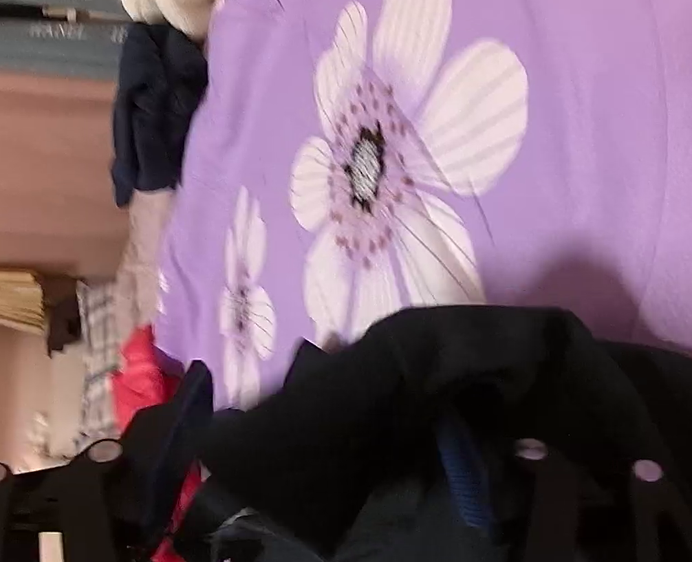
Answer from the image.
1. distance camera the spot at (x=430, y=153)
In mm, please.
185 millimeters.
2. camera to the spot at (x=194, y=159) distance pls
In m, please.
0.557 meters.
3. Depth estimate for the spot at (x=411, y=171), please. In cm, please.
20.1 centimeters.
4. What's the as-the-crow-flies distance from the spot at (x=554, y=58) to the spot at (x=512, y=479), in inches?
5.0 inches.
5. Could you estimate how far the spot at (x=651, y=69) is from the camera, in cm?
8.6 centimeters.
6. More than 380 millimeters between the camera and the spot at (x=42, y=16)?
Yep.
